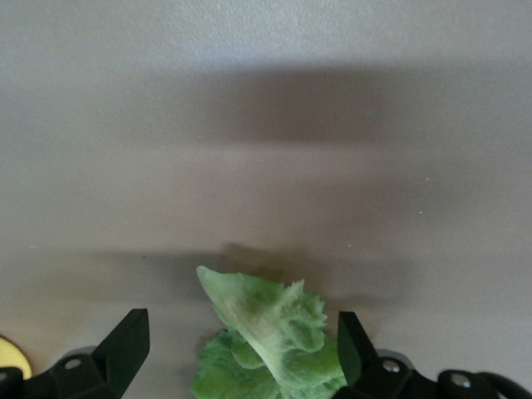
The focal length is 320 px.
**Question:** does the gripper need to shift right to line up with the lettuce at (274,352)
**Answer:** yep

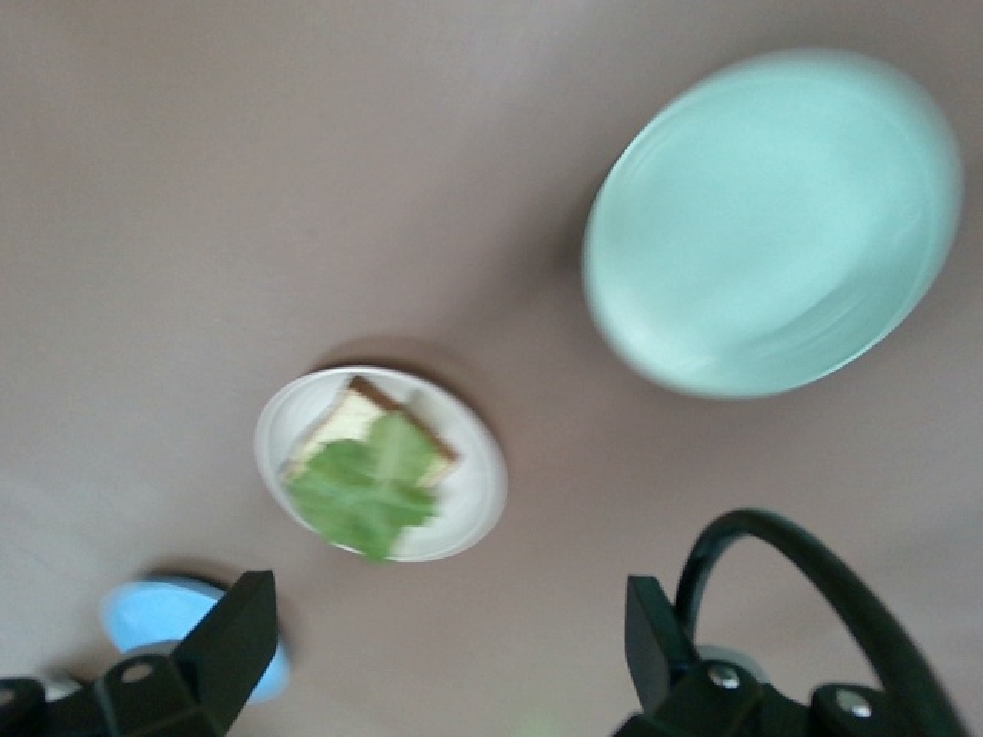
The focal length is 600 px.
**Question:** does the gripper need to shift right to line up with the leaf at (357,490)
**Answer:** nope

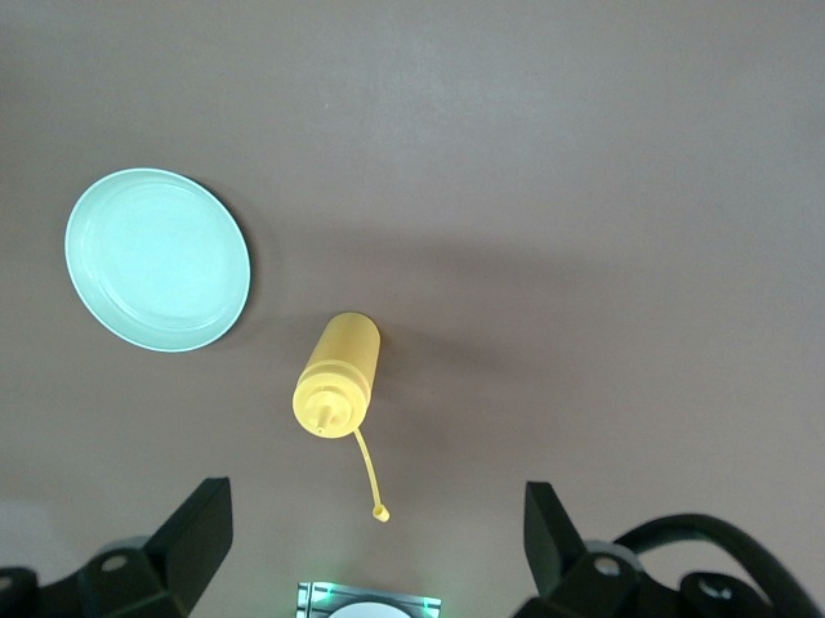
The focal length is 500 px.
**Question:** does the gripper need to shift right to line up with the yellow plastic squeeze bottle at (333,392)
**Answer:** nope

